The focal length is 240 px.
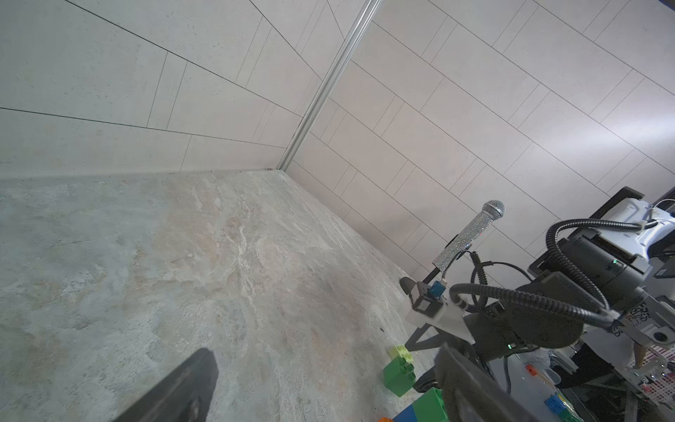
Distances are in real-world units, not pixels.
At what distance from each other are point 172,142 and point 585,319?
0.626 m

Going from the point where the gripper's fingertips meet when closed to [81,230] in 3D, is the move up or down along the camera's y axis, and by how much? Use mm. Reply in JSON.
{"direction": "up", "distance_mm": 35}

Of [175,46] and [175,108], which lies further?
[175,108]

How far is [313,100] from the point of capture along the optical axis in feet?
2.611

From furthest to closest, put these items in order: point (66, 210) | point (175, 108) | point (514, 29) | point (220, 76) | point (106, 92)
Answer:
point (514, 29) > point (220, 76) > point (175, 108) > point (106, 92) > point (66, 210)

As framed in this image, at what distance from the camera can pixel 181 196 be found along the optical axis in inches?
16.98

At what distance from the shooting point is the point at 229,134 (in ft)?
1.846

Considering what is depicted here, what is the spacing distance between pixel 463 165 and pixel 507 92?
21.8cm

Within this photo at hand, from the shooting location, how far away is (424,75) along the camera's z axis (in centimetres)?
73.8

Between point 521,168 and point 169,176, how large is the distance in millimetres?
945

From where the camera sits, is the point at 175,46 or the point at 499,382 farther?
the point at 499,382

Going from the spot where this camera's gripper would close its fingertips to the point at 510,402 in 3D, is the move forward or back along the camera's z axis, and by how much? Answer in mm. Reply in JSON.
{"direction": "back", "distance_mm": 32}

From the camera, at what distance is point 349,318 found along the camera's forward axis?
1.462 ft

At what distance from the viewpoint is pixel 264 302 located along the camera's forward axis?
35.7 cm

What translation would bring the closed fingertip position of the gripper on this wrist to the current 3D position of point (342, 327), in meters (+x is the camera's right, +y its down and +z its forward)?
(0.020, 0.133, 0.321)

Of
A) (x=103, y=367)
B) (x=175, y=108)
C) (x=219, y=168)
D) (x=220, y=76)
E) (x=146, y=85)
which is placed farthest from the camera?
(x=219, y=168)

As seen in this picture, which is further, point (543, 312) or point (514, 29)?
point (514, 29)

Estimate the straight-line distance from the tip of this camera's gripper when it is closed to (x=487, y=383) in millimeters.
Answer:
53

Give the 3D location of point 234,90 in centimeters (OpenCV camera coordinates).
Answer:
(-20.3, -24.9, 49.8)

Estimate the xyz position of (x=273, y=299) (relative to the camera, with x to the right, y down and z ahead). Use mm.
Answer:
(-90, 123, 374)

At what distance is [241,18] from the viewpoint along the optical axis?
16.24 inches

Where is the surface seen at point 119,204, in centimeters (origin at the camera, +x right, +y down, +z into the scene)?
(-30.7, -1.7, 34.2)

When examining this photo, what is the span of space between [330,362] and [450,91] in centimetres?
77.5

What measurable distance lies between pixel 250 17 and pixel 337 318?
1.750ft

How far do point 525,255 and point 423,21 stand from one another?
76.7 centimetres

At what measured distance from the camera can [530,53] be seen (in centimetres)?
66.3

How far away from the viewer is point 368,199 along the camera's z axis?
871 millimetres
